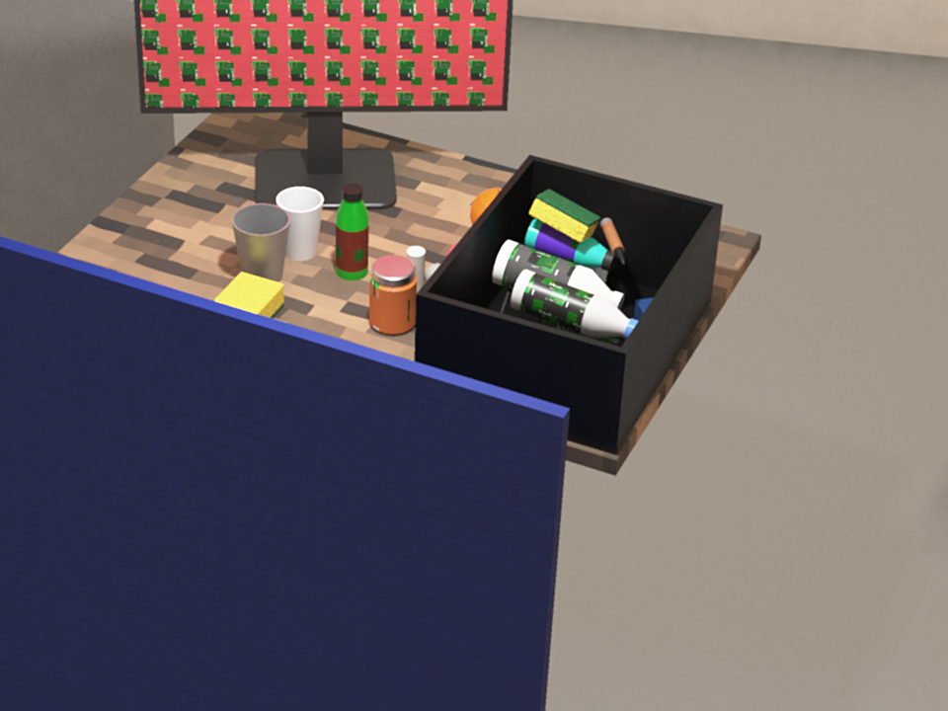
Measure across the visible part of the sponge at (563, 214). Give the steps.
Physical size ≈ 9.5 cm
Opposite edges: (535, 199), (593, 231)
Size in the image = √((593 - 535)² + (231 - 199)²) = 66 px
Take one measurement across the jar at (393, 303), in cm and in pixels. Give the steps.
Physical size ≈ 11.3 cm
Opposite edges: (393, 255), (393, 334)
Size in the image = 334 - 255 = 79 px
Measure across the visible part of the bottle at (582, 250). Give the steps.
Physical size ≈ 13.5 cm
Opposite edges: (527, 231), (615, 261)
Size in the image = √((615 - 527)² + (261 - 231)²) = 93 px
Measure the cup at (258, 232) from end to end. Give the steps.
Physical size ≈ 10.8 cm
Opposite edges: (253, 274), (263, 204)
Size in the image = √((263 - 253)² + (274 - 204)²) = 71 px
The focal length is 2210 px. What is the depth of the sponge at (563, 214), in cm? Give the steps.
Depth = focal length · physical size / size in the image = 2210 · 9.5 / 66 = 318.1 cm
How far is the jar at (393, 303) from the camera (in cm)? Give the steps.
Depth = focal length · physical size / size in the image = 2210 · 11.3 / 79 = 316.1 cm
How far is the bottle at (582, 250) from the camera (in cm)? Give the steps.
Depth = focal length · physical size / size in the image = 2210 · 13.5 / 93 = 320.8 cm
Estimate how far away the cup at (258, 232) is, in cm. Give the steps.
Depth = focal length · physical size / size in the image = 2210 · 10.8 / 71 = 336.2 cm
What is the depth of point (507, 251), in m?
3.13
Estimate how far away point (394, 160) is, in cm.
355.4
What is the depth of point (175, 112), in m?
3.40
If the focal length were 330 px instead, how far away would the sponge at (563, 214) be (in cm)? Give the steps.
Depth = focal length · physical size / size in the image = 330 · 9.5 / 66 = 47.5 cm
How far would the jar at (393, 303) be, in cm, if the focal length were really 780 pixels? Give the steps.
Depth = focal length · physical size / size in the image = 780 · 11.3 / 79 = 111.6 cm
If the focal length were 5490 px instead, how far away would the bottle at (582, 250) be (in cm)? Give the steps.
Depth = focal length · physical size / size in the image = 5490 · 13.5 / 93 = 796.9 cm
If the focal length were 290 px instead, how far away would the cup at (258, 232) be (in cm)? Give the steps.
Depth = focal length · physical size / size in the image = 290 · 10.8 / 71 = 44.1 cm
